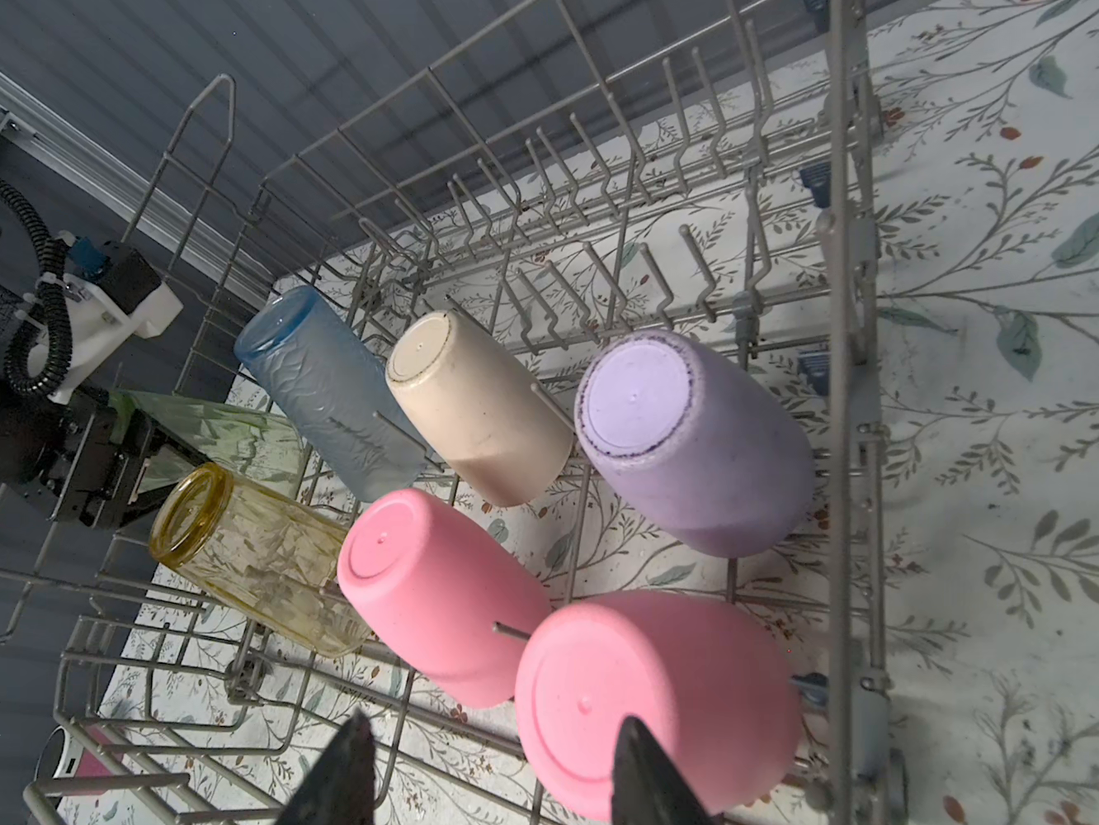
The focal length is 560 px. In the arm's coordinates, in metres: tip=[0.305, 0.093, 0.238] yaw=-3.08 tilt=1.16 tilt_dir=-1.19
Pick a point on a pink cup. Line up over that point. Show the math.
Pink cup: at (431, 580)
Spot straight below the gripper: (781, 790)
Gap right in the image ≈ -0.100 m
Gap up in the image ≈ 0.074 m
Image right, in the arm's axes = (cos(yaw), sin(yaw)) = (cos(-3.08), sin(-3.08)) = (-0.998, -0.062)
Image up, in the arm's axes = (-sin(yaw), cos(yaw)) = (0.062, -0.998)
Move = gap right × image right + gap up × image up = -0.100 × (-0.998, -0.062) + 0.074 × (0.062, -0.998) = (0.104, -0.068) m
Target = tip + move = (0.305, 0.093) + (0.104, -0.068) = (0.409, 0.025) m
Distance to move = √(0.104² + (-0.068)²) = 0.124 m
Lined up to begin with (within 0.02 m)? 0.124 ≥ 0.02, so no
